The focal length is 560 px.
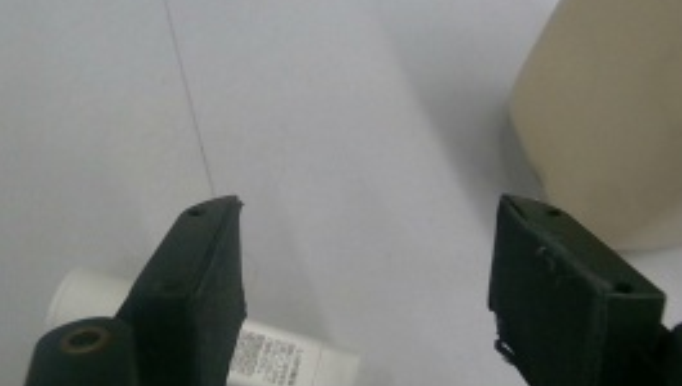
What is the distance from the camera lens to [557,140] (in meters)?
0.196

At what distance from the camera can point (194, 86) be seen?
8.81 inches

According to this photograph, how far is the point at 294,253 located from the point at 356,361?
0.049 m

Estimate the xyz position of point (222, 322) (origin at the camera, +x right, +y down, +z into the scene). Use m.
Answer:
(-0.018, 0.020, 0.083)

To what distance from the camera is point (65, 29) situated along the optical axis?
0.753 feet

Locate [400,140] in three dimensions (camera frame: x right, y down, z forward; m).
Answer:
(0.023, -0.021, 0.222)

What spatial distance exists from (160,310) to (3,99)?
184 mm

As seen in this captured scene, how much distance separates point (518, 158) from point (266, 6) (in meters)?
0.127

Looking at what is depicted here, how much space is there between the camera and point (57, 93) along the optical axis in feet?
0.701

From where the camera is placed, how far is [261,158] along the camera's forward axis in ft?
0.692

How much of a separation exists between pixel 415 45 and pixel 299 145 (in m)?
0.075

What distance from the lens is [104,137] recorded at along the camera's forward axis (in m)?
0.207

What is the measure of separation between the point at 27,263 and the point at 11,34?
4.08 inches

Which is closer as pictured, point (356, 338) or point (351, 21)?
point (356, 338)

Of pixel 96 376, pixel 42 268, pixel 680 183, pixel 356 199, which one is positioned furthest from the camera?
pixel 356 199

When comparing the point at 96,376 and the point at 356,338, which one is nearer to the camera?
the point at 96,376

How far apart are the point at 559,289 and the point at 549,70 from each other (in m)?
0.133

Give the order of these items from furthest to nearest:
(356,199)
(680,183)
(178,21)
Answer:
(178,21)
(356,199)
(680,183)

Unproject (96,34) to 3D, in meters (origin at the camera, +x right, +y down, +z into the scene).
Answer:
(-0.102, -0.066, 0.230)

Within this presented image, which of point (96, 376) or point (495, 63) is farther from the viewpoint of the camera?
point (495, 63)

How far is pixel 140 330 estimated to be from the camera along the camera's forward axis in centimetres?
6.9

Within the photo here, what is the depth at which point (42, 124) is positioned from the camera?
0.206 metres

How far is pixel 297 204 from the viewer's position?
203mm
